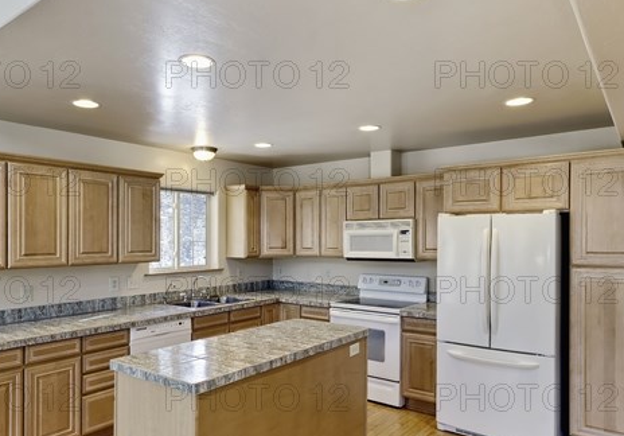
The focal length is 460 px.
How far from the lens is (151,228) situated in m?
4.10

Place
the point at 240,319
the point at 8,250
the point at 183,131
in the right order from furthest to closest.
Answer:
the point at 240,319 → the point at 183,131 → the point at 8,250

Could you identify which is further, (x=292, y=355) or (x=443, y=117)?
(x=443, y=117)

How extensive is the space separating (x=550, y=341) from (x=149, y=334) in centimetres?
301

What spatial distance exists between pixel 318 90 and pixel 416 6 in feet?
3.54

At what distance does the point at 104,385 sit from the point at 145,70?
236 cm

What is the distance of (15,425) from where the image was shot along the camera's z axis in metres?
2.90

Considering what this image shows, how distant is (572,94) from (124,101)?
2.83 m

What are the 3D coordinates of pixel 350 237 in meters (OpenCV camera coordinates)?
(0.39, 0.20, 4.81)

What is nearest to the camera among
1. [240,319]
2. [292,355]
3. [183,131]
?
[292,355]

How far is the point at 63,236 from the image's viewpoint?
3.46 m

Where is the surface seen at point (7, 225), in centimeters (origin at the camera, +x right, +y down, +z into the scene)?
(-210, 5, 313)

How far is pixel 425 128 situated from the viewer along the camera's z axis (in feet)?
12.6

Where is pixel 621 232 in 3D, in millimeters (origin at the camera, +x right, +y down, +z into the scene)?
(2068, 97, 3171)

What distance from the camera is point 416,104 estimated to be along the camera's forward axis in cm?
313

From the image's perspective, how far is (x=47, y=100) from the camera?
296 centimetres

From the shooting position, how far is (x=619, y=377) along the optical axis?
3.16 m

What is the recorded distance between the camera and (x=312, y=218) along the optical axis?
17.0 ft

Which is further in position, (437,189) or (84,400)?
(437,189)

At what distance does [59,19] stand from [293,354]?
6.15 feet

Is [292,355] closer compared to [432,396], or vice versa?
[292,355]

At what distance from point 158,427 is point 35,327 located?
69.1 inches

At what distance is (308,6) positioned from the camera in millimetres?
1787
